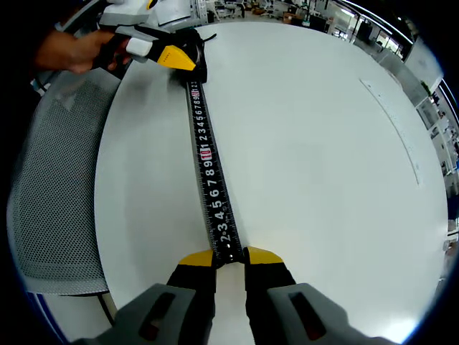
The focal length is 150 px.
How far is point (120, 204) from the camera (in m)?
0.143
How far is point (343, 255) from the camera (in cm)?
11.7
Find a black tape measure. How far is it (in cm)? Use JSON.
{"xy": [222, 230], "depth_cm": 11.7}
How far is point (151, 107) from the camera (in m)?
0.189
